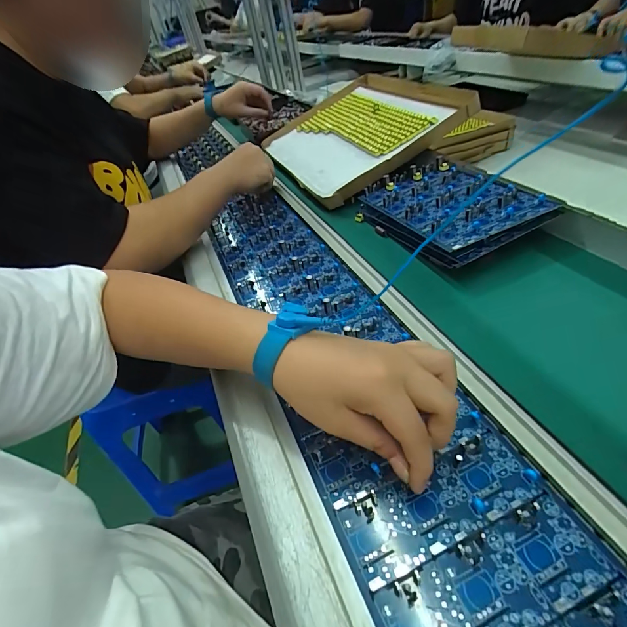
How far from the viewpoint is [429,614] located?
20.5 cm

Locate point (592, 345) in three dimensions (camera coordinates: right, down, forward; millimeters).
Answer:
(249, 29, 327)

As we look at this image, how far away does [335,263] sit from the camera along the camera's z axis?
0.47 m

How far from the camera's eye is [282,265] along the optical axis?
487mm

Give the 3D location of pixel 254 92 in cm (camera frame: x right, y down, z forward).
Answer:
(-12.7, -47.1, 78.2)

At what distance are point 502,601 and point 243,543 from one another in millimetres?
238

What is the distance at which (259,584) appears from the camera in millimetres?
328

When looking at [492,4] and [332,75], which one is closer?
[492,4]

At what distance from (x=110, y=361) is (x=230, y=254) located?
258mm

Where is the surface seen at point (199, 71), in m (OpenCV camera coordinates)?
(-0.375, -0.796, 1.208)

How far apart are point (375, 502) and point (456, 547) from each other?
0.05 metres

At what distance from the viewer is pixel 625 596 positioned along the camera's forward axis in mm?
195

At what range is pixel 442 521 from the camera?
23.6cm

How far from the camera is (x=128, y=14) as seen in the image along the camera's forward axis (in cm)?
90.7

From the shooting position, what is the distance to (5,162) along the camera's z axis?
16.46 inches

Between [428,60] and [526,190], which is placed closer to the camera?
[526,190]

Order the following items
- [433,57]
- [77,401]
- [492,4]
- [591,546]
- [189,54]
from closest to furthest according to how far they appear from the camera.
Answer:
1. [591,546]
2. [77,401]
3. [433,57]
4. [492,4]
5. [189,54]

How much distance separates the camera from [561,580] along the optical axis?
205mm

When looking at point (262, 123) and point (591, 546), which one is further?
point (262, 123)

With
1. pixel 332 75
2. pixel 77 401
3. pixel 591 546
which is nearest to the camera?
pixel 591 546

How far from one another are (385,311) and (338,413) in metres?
0.18

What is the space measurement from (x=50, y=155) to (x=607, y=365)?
609 mm

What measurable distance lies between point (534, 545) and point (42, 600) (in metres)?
0.26
